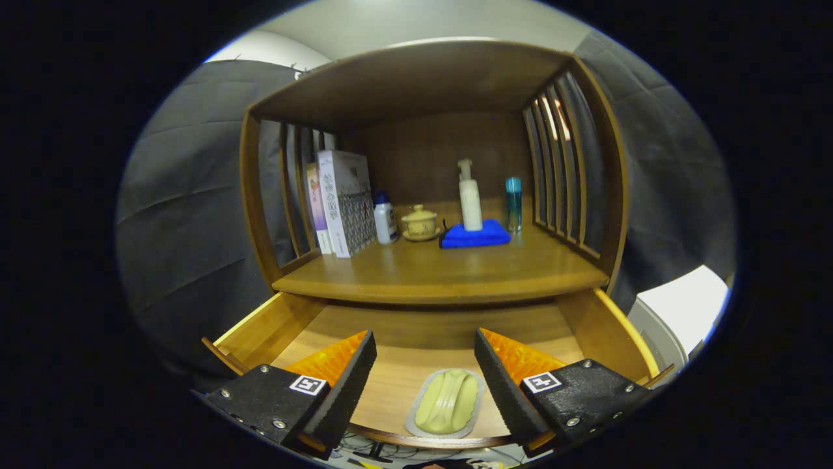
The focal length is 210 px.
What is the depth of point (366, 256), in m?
0.411
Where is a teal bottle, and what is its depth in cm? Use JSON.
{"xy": [513, 203], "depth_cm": 42.9}
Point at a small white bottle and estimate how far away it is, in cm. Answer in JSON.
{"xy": [384, 221], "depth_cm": 45.0}
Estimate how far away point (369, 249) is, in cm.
45.4
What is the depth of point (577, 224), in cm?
27.6
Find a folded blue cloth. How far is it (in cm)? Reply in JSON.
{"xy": [475, 236], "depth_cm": 40.2}
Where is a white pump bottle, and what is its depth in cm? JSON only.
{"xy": [469, 199], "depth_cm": 45.3}
